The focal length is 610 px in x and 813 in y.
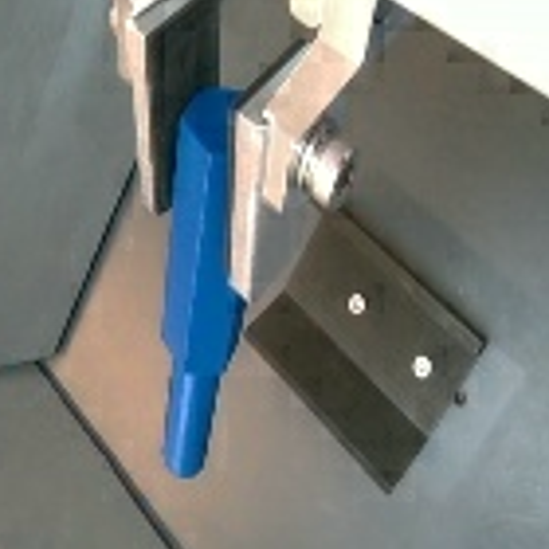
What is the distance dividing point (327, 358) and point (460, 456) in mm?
93

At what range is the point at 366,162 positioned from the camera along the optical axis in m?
0.422

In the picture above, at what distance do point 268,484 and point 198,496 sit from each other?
0.059 m

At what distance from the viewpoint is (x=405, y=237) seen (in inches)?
16.17

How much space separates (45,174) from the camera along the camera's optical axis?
465 millimetres

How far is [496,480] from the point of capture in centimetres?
38.5

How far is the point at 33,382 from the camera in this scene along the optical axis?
508 mm

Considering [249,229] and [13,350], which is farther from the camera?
[13,350]

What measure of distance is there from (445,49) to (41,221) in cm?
30.6

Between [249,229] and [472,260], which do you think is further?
[472,260]

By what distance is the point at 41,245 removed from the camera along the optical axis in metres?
0.479

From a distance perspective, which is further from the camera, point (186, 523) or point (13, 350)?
point (13, 350)

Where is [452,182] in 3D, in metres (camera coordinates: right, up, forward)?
(0.108, 0.042, 0.402)

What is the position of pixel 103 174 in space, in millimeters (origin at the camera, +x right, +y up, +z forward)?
(-135, 60, 478)

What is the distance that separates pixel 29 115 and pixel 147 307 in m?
0.142

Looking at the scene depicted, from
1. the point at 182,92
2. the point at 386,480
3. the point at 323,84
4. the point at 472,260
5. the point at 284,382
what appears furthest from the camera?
the point at 284,382

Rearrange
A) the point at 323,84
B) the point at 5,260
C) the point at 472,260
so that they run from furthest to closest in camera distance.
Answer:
the point at 5,260 > the point at 472,260 > the point at 323,84

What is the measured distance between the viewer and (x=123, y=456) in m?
0.486

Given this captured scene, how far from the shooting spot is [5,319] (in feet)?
1.596

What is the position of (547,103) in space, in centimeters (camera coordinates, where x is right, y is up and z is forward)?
(15.5, 7.3, 38.5)

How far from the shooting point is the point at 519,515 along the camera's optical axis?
0.379m

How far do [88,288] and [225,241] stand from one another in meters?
0.385

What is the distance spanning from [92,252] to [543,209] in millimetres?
324
